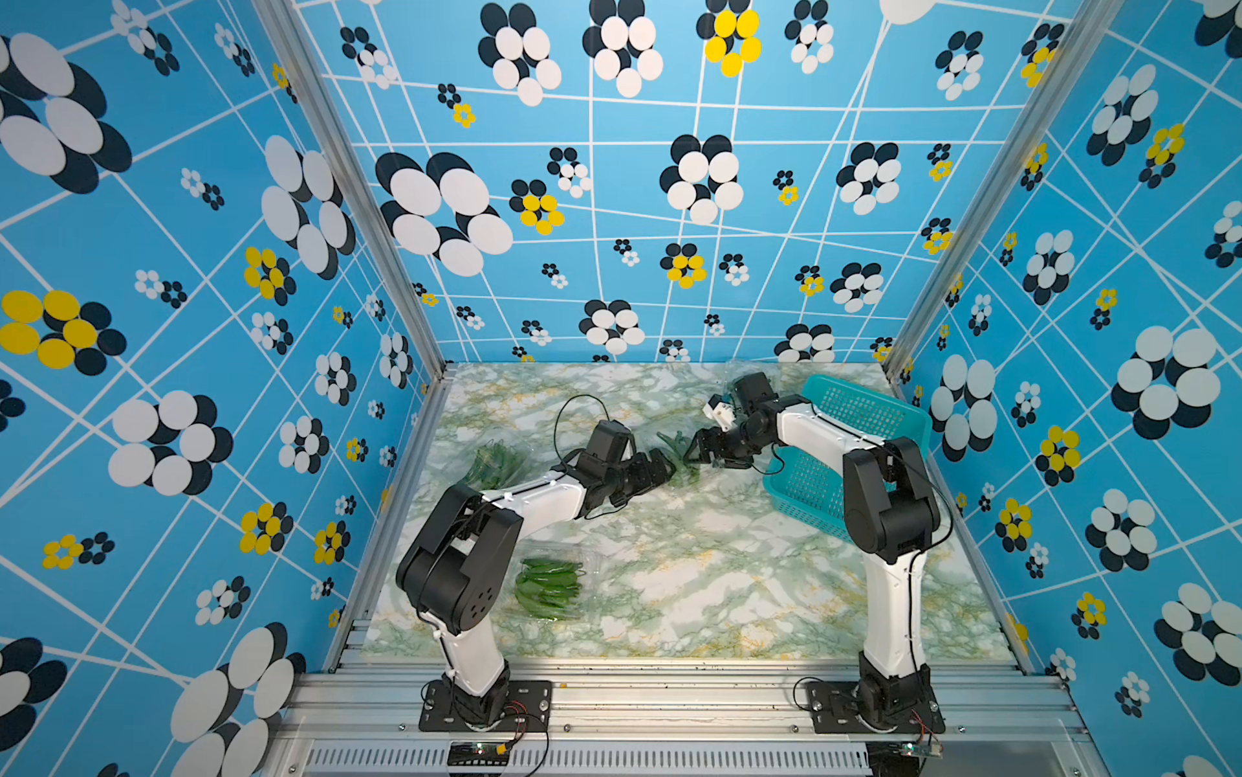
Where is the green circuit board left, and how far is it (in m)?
(458, 751), 0.732 m
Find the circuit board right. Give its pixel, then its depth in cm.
(885, 757), 71.3 cm
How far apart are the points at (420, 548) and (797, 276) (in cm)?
93.8
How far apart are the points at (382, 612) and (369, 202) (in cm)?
76.2
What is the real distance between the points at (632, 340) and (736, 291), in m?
0.28
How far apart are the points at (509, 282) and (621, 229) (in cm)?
29.0
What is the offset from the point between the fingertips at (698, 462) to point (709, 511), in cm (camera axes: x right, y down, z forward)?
2.0, 9.7, -2.0
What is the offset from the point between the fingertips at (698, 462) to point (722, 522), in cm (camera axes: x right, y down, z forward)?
4.5, 11.7, -3.2
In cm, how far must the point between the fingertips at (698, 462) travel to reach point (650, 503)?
13.1
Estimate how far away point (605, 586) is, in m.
0.88
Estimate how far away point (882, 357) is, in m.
1.24
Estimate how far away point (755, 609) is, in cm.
85.1
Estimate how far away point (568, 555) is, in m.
0.92
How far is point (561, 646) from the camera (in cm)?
81.5
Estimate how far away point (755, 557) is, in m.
0.92
